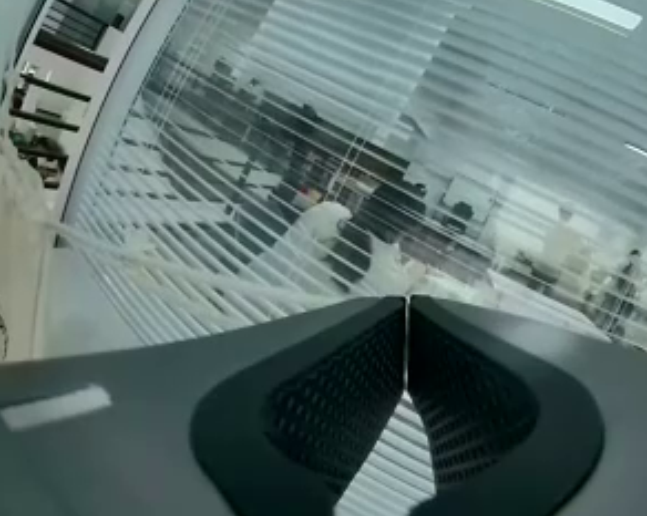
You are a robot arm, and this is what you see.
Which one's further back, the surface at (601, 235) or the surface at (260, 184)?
surface at (260, 184)

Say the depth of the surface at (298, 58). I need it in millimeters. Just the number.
431

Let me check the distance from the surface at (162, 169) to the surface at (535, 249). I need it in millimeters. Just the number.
579

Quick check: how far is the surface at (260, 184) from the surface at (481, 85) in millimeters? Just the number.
329

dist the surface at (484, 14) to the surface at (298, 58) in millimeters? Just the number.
272

